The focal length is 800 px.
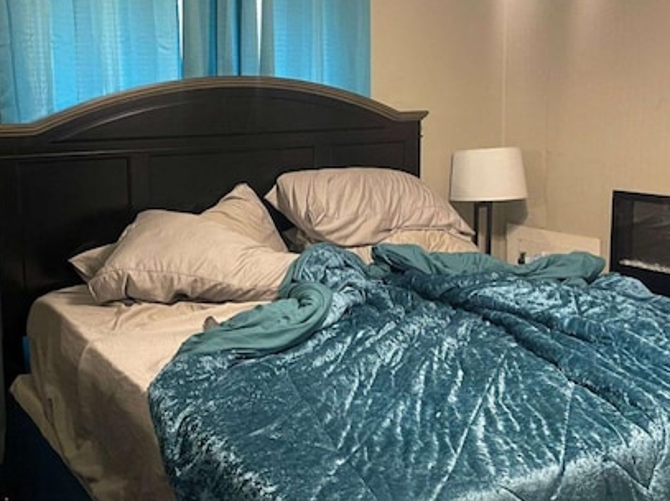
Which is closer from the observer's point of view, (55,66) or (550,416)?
(550,416)

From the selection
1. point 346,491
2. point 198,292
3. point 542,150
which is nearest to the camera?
point 346,491

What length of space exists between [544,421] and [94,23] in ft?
6.90

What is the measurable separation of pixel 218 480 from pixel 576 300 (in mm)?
1302

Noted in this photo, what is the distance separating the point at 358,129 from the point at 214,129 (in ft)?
2.26

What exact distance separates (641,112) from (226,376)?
257 centimetres

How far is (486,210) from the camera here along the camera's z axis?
408 cm

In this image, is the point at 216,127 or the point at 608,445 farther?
the point at 216,127

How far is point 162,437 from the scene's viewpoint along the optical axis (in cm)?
170

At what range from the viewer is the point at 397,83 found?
3.81 meters

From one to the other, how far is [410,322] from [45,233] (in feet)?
4.40

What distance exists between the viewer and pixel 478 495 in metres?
1.42

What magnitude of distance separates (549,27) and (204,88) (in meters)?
1.86

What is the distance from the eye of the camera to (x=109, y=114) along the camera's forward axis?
2831 millimetres

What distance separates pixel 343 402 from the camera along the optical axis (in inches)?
68.8

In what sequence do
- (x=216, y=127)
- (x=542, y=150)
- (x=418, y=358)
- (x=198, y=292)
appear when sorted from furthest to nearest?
(x=542, y=150)
(x=216, y=127)
(x=198, y=292)
(x=418, y=358)

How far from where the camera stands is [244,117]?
3.15 metres

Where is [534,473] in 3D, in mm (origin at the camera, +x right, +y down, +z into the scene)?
(352, 397, 1496)

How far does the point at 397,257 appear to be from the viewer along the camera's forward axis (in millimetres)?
2880

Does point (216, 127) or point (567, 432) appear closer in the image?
point (567, 432)

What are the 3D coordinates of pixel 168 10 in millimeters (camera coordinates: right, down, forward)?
(-636, -918, 3000)

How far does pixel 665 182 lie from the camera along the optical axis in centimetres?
361

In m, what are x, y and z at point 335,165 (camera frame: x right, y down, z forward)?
(0.00, -0.36, 3.43)
